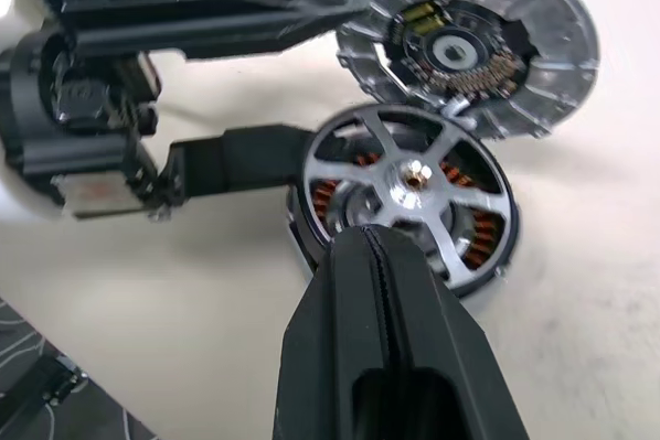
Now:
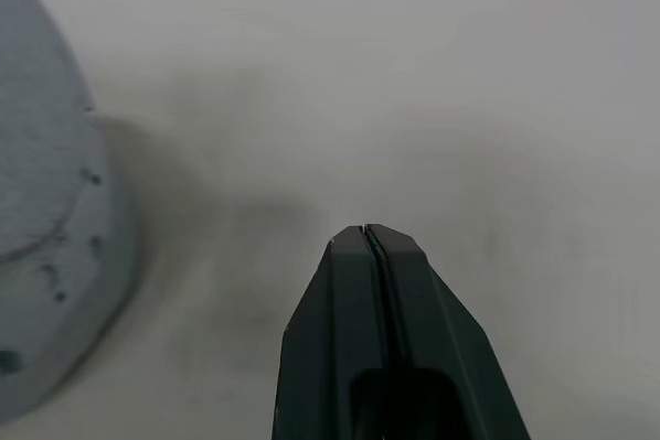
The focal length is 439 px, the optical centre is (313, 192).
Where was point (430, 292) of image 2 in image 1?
on the gripper
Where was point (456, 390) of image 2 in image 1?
on the gripper
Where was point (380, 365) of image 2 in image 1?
on the gripper
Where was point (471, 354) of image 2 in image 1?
on the gripper
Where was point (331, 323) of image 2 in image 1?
on the gripper
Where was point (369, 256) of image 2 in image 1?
on the gripper
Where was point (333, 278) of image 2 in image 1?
on the gripper
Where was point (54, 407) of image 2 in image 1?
hidden
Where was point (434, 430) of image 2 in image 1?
on the gripper
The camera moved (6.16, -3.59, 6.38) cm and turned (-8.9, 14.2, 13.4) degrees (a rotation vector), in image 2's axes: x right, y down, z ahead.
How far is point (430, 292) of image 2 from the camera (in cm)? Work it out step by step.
Same point in image 1: it moves with the camera, so can't triangulate
Depth ≈ 6.7 cm
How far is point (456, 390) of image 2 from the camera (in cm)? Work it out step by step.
Same point in image 1: it moves with the camera, so can't triangulate
Depth ≈ 5.6 cm
